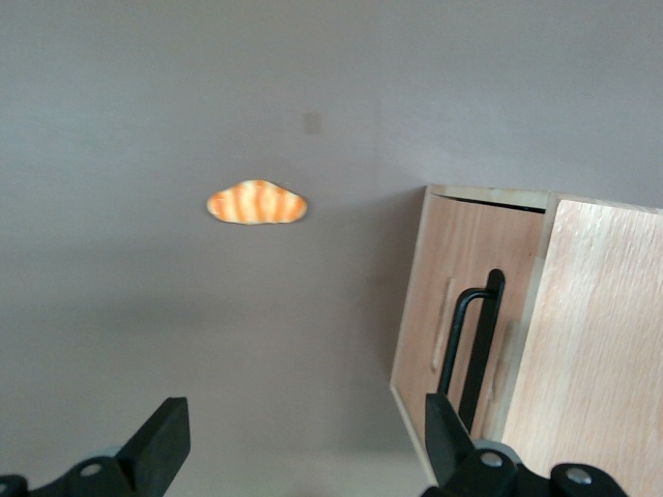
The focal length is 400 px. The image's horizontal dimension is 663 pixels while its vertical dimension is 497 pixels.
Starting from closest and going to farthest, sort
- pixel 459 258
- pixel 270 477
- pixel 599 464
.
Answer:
pixel 599 464
pixel 459 258
pixel 270 477

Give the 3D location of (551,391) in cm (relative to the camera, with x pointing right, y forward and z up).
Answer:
(17.4, 32.1, -11.0)

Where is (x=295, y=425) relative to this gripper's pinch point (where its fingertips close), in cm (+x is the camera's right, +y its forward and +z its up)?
(-5.3, 50.6, -23.3)

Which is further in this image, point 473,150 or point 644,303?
point 473,150

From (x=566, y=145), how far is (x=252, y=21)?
0.50 metres

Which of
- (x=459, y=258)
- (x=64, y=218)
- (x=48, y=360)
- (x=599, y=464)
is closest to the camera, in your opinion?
(x=599, y=464)

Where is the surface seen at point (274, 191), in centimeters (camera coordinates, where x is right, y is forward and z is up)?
(-8.5, 56.5, 8.9)

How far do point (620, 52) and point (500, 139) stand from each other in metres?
0.21

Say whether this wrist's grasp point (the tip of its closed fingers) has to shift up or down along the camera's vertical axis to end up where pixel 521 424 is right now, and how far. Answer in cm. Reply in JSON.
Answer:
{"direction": "down", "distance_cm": 8.5}

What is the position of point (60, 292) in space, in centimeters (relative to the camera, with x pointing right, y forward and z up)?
(-40.8, 59.5, -5.7)

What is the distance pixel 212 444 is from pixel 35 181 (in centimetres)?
48.3

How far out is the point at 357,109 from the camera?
0.58 meters

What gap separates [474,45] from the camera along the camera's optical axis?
0.58m

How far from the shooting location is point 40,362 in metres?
0.61

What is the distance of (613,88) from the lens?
23.82 inches

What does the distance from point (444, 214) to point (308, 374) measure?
336 millimetres

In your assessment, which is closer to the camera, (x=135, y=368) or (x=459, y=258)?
(x=459, y=258)

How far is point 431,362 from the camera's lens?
1.651 feet

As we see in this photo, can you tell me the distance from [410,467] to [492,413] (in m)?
0.43

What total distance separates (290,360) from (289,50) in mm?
465

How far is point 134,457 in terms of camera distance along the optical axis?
11.1 cm

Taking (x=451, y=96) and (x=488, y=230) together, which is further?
(x=451, y=96)

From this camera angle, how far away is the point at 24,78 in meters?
0.54

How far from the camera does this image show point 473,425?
1.243 feet

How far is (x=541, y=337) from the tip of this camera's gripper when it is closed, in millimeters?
228

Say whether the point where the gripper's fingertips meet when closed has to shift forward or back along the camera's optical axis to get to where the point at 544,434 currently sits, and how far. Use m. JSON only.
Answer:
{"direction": "forward", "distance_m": 0.165}

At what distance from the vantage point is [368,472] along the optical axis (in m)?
0.70
